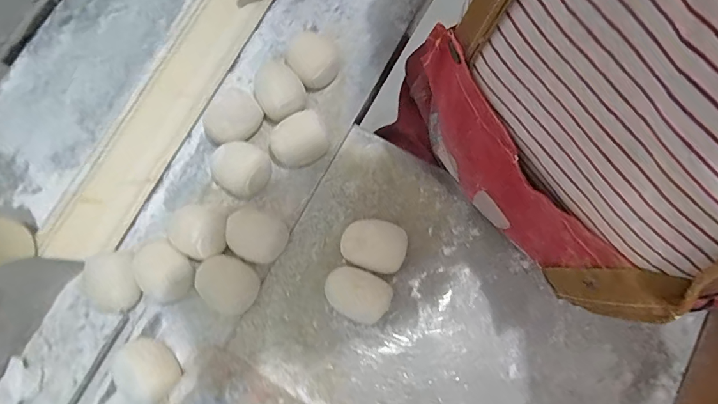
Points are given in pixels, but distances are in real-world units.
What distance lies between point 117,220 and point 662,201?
50.3cm

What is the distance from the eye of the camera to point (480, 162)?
1.197 feet

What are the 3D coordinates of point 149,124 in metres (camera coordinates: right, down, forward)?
(-0.243, -0.090, 0.486)

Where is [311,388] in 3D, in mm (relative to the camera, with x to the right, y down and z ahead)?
(-50, 196, 441)

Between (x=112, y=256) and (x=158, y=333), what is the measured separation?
0.314ft

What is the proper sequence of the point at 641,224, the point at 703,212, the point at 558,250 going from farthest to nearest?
the point at 558,250
the point at 641,224
the point at 703,212

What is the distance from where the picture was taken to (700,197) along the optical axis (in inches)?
9.01

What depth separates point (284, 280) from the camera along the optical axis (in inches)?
18.21

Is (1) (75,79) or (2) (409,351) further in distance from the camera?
(1) (75,79)

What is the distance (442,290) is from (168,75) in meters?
0.402

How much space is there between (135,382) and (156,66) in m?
0.348

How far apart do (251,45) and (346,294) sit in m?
0.320

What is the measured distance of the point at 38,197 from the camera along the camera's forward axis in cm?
48.2

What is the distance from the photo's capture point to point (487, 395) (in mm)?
445

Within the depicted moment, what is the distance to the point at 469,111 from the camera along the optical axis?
34.0 centimetres

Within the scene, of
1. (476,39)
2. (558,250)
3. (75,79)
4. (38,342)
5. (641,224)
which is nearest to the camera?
(641,224)

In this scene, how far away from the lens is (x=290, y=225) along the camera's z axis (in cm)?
46.9

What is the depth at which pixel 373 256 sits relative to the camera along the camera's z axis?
440 millimetres

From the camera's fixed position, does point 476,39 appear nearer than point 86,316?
Yes

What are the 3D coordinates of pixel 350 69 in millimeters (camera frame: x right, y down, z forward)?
(-10, -160, 510)

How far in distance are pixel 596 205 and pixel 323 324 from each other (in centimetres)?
29.1

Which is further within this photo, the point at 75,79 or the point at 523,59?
the point at 75,79

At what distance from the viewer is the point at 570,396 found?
17.54 inches
